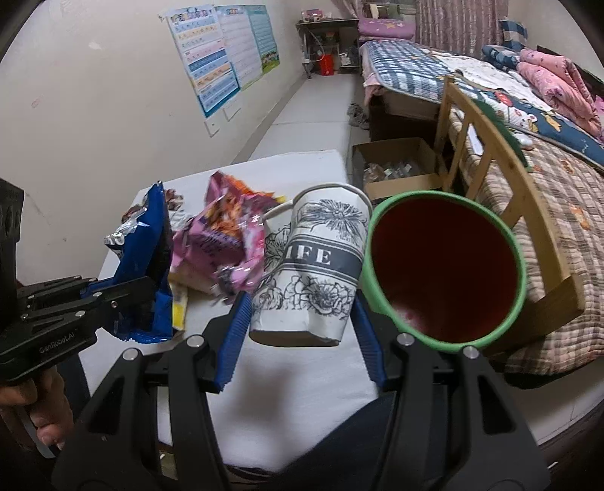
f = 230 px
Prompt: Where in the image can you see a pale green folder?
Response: no pale green folder in this image

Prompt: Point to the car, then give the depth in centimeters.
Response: not in frame

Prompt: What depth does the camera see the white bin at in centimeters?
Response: no white bin in view

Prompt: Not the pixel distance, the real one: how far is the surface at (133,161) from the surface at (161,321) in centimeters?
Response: 71.5 centimetres

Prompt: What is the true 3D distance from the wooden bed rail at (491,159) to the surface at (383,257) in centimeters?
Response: 33.6 centimetres

